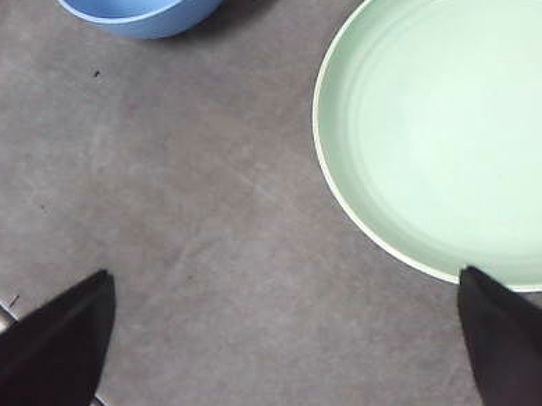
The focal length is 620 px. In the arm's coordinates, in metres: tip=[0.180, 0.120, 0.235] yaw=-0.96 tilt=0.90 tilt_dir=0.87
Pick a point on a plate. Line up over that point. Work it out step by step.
Plate: at (514, 106)
Spot straight below the gripper: (418, 401)
Gap right in the image: about 0.068 m
Gap up in the image: about 0.146 m
Image right, in the arm's axes = (cos(yaw), sin(yaw)) = (cos(-0.96), sin(-0.96)) = (0.574, -0.819)
Image up, in the arm's axes = (-sin(yaw), cos(yaw)) = (0.819, 0.574)
Move = gap right * image right + gap up * image up = 0.068 * (0.574, -0.819) + 0.146 * (0.819, 0.574) = (0.159, 0.028) m
New position = tip + move = (0.180, 0.120) + (0.159, 0.028) = (0.339, 0.148) m
Distance to move = sqrt(0.159^2 + 0.028^2) = 0.161 m
Lined up before the move (within 0.02 m)? 0.161 >= 0.02, so no
